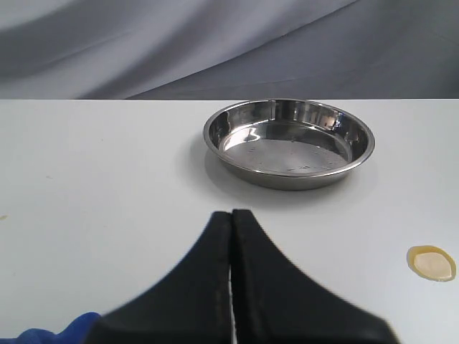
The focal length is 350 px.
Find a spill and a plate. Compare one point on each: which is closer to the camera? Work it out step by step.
Spill: pixel (431, 262), depth ≈ 34.4 cm
Plate: pixel (290, 141), depth ≈ 55.6 cm
Comparison: 34.4 < 55.6
Answer: spill
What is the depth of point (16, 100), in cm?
69.7
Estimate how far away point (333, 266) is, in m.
0.343
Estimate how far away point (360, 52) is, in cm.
113.1
